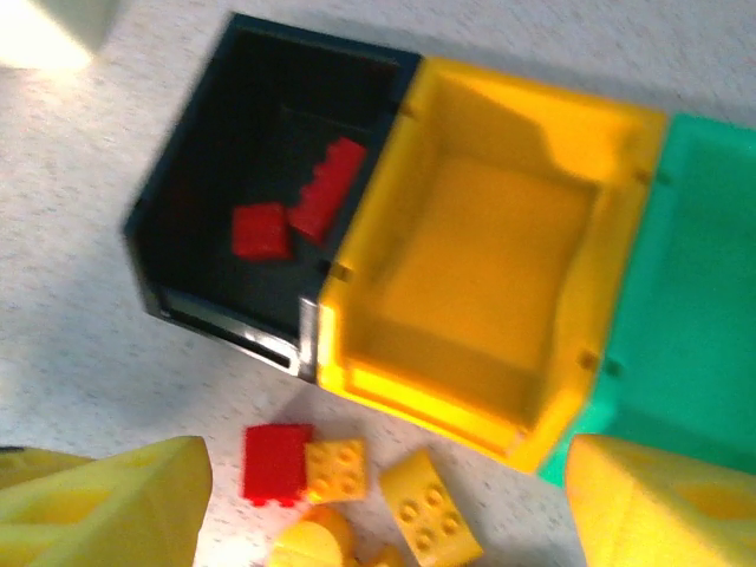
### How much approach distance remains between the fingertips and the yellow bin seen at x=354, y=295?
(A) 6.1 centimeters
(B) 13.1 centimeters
B

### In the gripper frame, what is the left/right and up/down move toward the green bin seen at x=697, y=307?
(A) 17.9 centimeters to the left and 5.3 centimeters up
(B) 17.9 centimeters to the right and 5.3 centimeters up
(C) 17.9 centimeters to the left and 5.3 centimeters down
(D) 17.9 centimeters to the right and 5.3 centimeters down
D

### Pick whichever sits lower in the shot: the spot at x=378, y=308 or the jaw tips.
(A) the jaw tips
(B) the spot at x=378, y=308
A

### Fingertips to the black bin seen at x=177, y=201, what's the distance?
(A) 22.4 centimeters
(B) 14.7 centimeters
A

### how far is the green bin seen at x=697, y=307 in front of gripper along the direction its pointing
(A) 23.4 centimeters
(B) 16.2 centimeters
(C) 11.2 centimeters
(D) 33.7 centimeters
B

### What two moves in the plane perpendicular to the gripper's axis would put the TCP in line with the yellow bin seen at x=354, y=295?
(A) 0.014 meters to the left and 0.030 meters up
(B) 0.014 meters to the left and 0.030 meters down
B

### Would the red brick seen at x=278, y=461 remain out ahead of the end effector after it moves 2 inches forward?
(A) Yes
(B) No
A

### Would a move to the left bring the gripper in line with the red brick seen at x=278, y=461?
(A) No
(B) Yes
B

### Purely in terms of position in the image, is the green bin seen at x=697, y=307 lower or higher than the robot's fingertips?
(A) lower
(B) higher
B

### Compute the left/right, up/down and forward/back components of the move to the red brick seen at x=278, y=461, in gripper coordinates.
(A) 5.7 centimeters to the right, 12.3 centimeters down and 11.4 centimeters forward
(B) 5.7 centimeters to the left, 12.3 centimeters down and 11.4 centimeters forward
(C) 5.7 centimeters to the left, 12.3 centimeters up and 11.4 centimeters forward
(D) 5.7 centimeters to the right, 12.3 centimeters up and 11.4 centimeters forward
B

